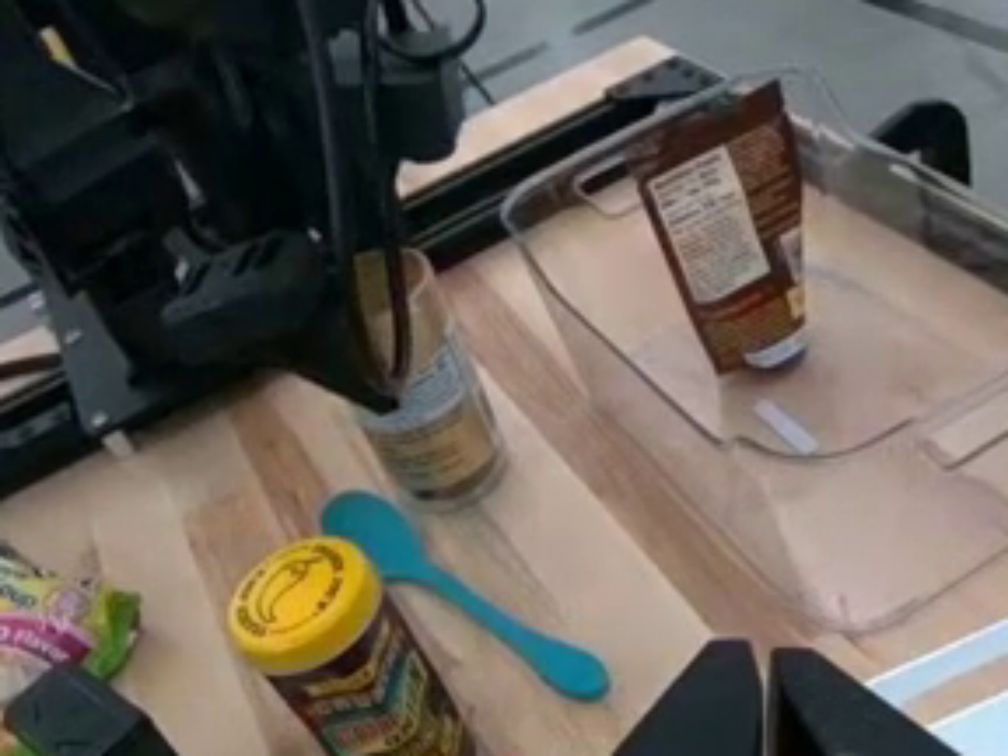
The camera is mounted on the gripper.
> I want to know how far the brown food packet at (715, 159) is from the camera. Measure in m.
0.514 meters
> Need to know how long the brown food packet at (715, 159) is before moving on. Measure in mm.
128 millimeters
